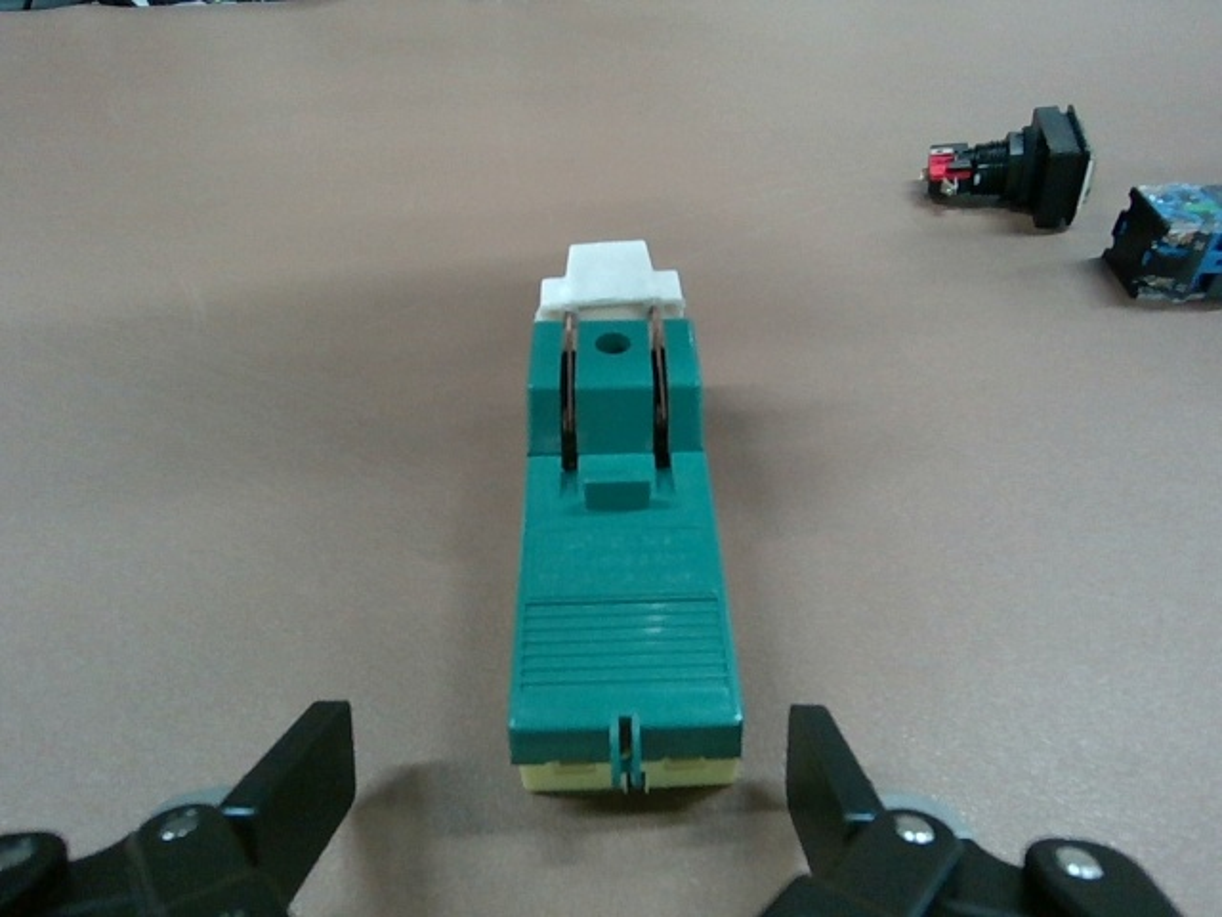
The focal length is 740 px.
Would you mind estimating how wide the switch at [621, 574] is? I'd put it at 4.2cm.
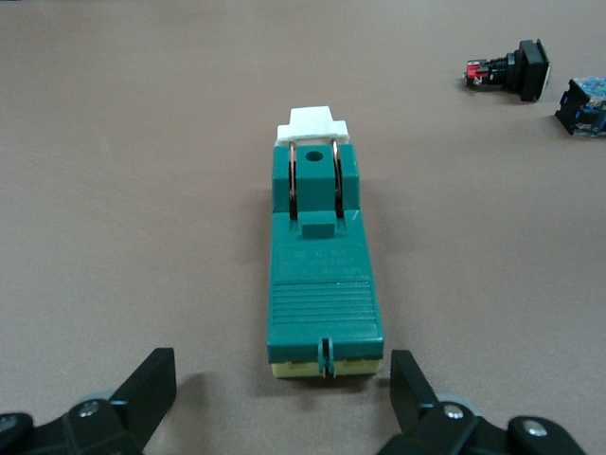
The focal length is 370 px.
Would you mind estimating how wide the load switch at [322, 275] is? I'd put it at 4.2cm.
